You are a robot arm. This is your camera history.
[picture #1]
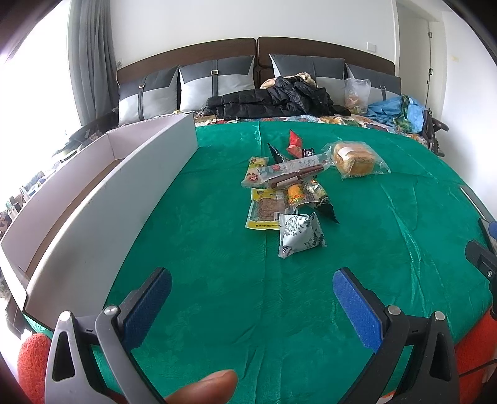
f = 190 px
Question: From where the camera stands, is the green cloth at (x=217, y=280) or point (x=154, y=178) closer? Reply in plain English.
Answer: The green cloth at (x=217, y=280), I think.

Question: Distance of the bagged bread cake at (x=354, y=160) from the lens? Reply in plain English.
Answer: 30.7 centimetres or so.

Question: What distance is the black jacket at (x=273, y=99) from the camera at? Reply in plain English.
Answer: The depth is 96.4 centimetres.

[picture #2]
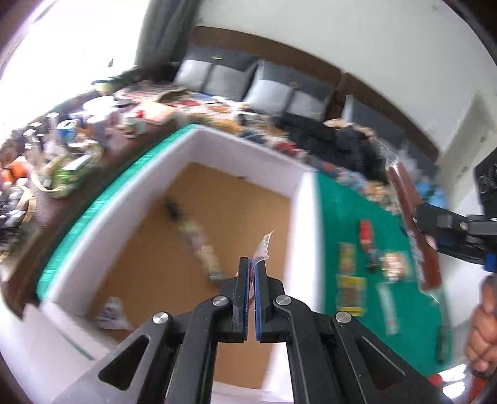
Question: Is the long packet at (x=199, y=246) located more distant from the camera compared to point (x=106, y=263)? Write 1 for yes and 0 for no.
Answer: 1

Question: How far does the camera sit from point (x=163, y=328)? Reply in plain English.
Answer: Around 5.7 centimetres.

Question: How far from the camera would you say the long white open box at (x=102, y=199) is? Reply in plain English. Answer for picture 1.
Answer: About 17.4 centimetres from the camera.

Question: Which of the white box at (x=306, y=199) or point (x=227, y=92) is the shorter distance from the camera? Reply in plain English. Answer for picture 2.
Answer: It looks like the white box at (x=306, y=199) is nearer.

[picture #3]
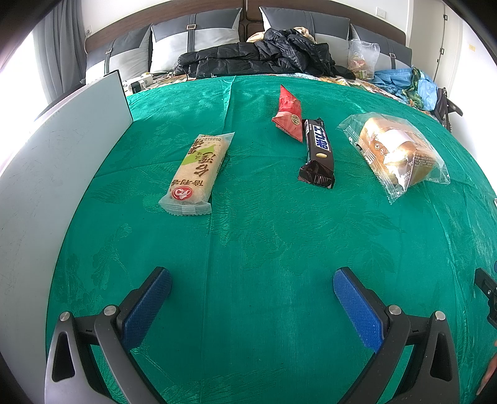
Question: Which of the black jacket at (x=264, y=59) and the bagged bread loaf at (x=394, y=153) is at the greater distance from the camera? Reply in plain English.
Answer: The black jacket is the farther one.

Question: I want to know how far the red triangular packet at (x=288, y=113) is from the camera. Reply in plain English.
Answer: Roughly 18.4 centimetres from the viewpoint.

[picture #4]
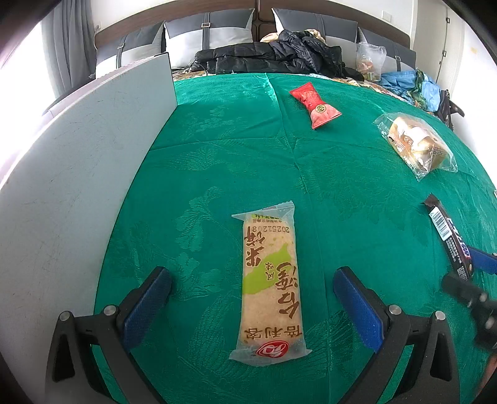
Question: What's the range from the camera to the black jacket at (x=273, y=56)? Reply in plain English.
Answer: That's 67.1 centimetres.

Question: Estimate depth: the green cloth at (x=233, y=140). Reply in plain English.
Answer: About 19.1 centimetres.

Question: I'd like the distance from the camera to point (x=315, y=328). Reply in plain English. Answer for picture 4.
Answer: Somewhere near 9.0 centimetres.

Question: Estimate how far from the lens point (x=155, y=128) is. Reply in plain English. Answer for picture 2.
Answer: I'd estimate 67.1 centimetres.

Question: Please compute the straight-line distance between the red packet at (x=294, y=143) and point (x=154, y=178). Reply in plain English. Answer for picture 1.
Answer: Close to 30.1 centimetres.

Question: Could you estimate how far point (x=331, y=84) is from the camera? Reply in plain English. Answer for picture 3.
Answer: 36.1 centimetres or so.

